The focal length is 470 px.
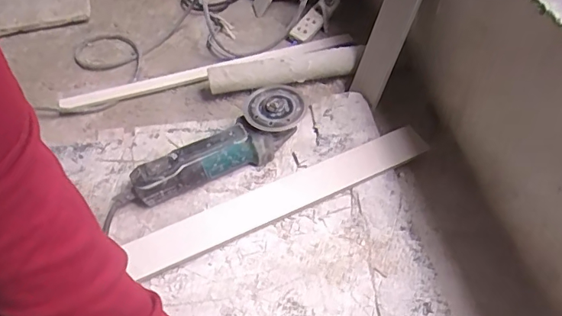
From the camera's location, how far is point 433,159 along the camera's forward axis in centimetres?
73.7

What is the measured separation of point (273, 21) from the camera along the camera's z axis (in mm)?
980

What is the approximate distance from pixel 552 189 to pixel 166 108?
639 mm

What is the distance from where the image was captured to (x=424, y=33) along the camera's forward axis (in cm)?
70.6

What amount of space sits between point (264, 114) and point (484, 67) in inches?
12.29

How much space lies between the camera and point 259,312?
24.20 inches

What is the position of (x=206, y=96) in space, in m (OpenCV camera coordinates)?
(-0.139, -0.115, 0.883)

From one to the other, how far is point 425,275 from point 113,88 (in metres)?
0.664

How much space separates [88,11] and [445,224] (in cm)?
85.1

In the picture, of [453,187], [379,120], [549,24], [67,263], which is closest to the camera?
[67,263]

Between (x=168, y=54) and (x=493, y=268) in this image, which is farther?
(x=168, y=54)

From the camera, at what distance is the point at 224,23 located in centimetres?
97.7

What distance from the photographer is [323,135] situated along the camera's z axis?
77.2cm

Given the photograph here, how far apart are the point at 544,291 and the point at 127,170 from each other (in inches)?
24.44

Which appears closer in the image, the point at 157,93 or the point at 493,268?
the point at 493,268

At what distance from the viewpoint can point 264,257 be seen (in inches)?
25.98

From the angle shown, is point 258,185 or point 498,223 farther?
point 258,185

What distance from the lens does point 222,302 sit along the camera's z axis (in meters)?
0.626

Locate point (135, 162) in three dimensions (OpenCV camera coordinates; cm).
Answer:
(-23.8, 0.7, 77.1)

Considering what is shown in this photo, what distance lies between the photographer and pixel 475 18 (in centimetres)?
58.1

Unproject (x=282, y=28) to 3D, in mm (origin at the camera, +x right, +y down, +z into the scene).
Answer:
(4, -264, 961)

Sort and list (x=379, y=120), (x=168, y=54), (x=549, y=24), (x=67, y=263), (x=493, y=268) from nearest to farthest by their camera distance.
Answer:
(x=67, y=263) → (x=549, y=24) → (x=493, y=268) → (x=379, y=120) → (x=168, y=54)

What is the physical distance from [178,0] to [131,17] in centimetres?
11.0
